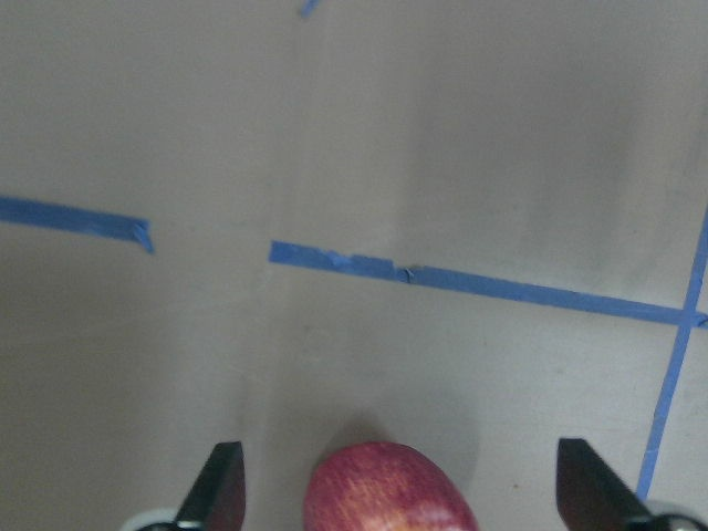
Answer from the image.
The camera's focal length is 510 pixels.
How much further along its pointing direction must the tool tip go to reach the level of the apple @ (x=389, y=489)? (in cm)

Approx. 5.2 cm

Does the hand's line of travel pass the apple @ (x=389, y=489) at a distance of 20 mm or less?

No

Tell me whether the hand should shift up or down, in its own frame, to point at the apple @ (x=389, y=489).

Down

